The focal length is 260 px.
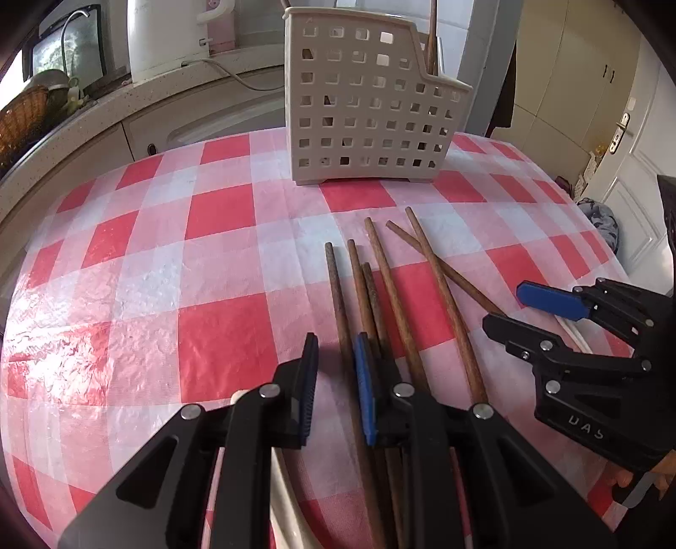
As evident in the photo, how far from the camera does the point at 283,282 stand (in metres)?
0.15

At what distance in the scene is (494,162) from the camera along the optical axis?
0.30 meters

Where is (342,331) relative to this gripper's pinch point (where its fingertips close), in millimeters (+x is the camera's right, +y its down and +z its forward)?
(3, -7, 5)

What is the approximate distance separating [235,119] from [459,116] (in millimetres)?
419

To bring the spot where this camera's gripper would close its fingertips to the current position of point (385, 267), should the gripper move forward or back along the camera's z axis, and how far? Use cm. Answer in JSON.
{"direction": "forward", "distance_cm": 3.0}

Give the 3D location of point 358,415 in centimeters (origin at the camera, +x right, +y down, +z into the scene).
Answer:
(1.0, 6.5, 11.1)

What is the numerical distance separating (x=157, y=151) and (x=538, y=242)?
0.54m

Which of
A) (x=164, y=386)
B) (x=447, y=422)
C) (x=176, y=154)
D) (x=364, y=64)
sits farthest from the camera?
(x=176, y=154)

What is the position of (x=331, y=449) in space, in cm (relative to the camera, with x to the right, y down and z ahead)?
(-0.3, 7.9, 10.1)

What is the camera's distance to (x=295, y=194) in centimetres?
20.3

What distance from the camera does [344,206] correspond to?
0.650 feet

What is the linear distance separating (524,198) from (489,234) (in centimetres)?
12.9

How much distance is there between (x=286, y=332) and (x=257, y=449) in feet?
0.28

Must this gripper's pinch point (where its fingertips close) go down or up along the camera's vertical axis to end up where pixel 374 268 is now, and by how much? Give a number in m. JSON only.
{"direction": "up", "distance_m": 0.041}

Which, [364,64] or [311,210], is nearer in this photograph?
[364,64]

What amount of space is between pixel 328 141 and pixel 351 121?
0.078 ft

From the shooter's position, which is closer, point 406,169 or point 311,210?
point 311,210

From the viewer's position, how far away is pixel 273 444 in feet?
0.20

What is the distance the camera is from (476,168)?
0.28 meters

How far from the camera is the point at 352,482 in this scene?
0.09 m

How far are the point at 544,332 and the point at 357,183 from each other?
0.607ft

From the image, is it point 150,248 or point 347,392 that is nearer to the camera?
point 347,392

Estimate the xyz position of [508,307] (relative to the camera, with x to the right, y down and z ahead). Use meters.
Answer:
(0.121, 0.021, 0.156)

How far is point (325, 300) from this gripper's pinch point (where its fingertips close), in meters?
0.03

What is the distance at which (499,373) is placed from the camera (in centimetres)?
12.7

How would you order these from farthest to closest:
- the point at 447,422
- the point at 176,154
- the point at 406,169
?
the point at 176,154 → the point at 406,169 → the point at 447,422

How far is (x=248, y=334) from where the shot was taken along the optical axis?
131 mm
